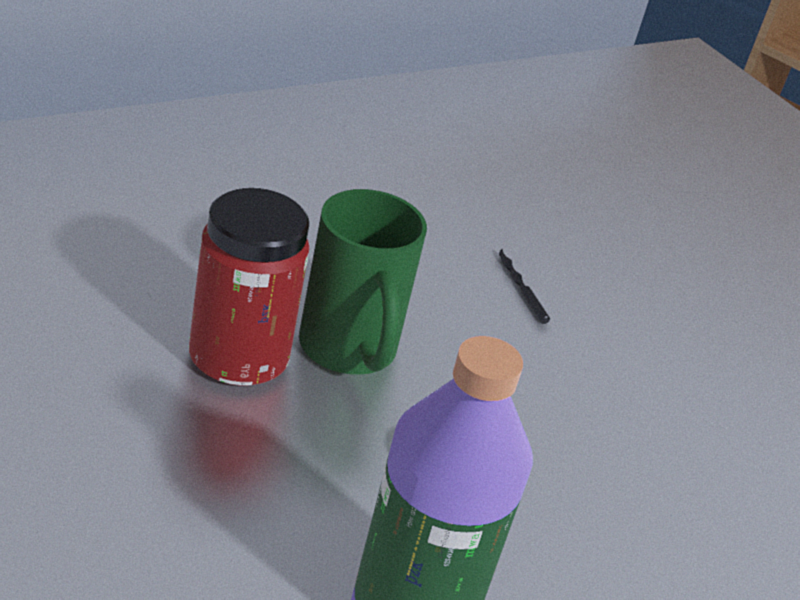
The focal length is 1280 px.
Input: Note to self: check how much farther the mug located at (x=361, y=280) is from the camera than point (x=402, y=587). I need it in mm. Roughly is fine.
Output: 158 millimetres
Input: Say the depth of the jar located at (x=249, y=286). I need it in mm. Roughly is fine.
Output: 753 millimetres
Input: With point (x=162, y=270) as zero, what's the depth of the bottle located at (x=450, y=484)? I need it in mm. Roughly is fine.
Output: -298 millimetres
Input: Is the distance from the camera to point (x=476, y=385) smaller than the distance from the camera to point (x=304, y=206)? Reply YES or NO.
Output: YES
